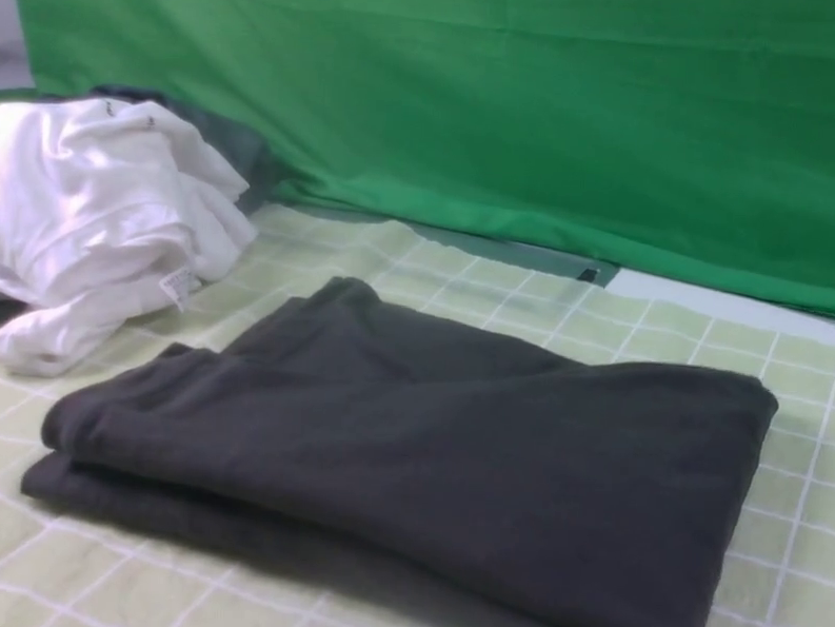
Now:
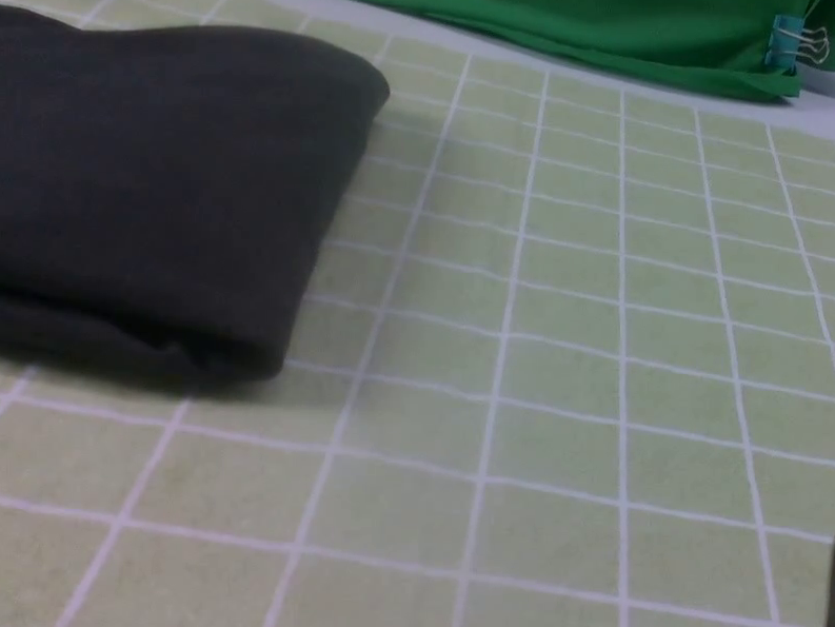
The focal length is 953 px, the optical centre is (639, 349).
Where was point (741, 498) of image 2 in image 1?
out of view
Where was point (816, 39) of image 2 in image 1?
out of view
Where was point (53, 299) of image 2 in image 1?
[540, 618]
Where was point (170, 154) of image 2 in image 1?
[618, 487]
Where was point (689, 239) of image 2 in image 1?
out of view
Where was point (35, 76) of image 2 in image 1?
[529, 416]
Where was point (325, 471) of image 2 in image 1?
out of view
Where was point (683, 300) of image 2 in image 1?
out of view
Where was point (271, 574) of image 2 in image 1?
out of view
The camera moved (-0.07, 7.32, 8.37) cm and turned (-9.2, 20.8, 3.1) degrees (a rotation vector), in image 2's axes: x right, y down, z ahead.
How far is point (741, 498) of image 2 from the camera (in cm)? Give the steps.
In image 1: out of view, so can't triangulate
Depth ~ 34.1 cm
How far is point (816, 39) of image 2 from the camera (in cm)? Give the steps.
In image 1: out of view, so can't triangulate
Depth ~ 67.6 cm
